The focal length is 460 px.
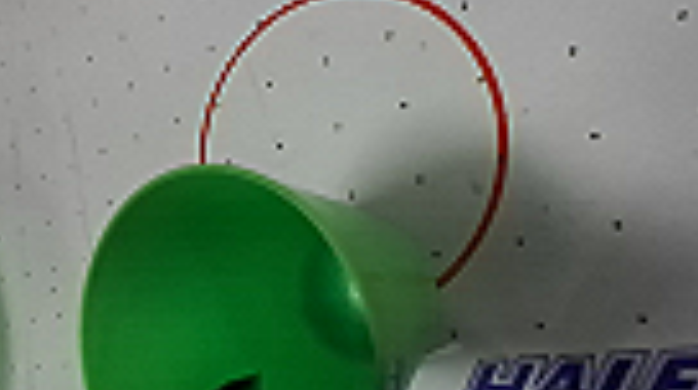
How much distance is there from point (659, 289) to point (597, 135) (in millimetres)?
45

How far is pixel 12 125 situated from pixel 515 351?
0.975ft

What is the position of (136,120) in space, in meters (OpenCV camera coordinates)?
(-0.103, -0.036, 0.222)

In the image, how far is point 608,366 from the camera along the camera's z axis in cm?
13.0

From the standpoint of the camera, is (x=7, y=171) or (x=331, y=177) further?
(x=7, y=171)

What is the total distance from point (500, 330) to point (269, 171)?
0.102m

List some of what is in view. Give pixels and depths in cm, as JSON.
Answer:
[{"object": "small green bowl", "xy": [254, 310], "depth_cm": 15.1}]

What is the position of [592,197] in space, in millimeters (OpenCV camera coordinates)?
(69, 1, 132)

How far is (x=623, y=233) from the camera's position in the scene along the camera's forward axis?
0.129 meters

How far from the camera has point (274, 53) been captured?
7.26 inches

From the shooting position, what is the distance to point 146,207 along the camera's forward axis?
105mm

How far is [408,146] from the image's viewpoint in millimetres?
159

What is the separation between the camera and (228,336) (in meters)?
0.143

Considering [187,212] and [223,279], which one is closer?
[187,212]

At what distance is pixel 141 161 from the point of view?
22.0 centimetres

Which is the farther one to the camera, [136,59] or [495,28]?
[136,59]

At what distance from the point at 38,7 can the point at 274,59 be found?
17.5 cm

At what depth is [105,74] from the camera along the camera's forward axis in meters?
0.233
